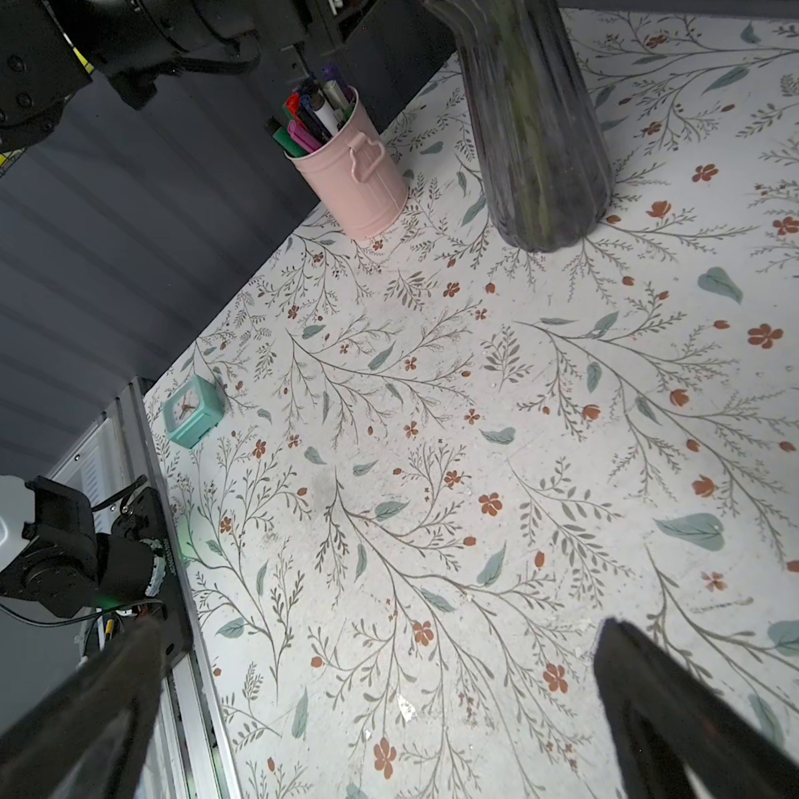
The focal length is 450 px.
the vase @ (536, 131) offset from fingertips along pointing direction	29.2cm
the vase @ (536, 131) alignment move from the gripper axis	right: 10.2cm, up: 10.0cm
